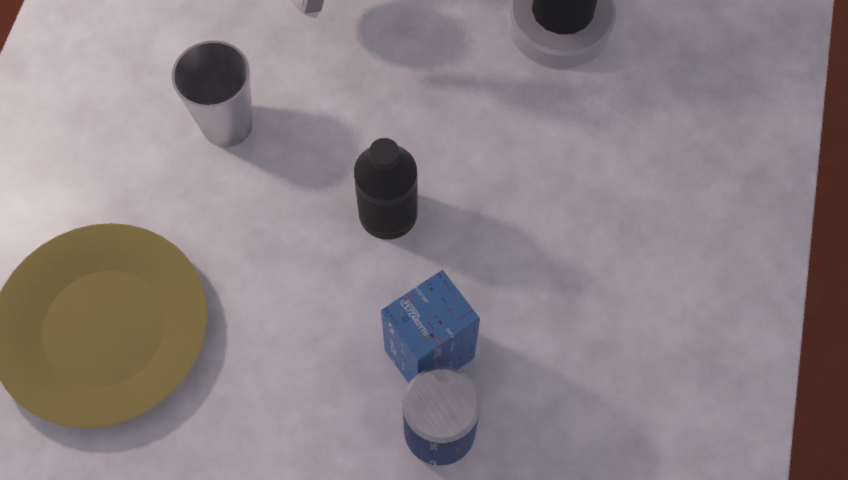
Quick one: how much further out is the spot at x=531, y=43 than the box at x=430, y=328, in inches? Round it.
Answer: 10
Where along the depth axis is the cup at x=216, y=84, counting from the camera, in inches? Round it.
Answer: 49
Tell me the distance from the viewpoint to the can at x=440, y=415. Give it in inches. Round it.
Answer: 41
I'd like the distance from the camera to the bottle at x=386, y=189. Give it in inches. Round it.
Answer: 44
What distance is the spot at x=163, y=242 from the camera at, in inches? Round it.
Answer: 47
